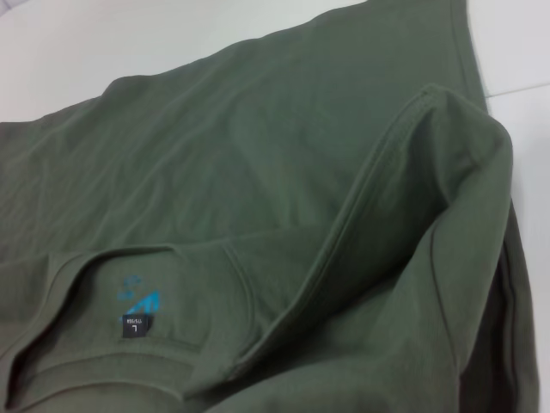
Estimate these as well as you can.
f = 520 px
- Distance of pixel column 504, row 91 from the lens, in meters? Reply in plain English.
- 0.325 m.
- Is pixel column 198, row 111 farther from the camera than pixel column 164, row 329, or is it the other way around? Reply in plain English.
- Pixel column 198, row 111, it's more distant.
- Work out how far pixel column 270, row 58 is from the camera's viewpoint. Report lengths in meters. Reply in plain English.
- It's about 0.483 m away.
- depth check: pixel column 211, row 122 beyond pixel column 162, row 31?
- nope
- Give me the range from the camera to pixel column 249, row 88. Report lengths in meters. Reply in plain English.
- Roughly 0.462 m.
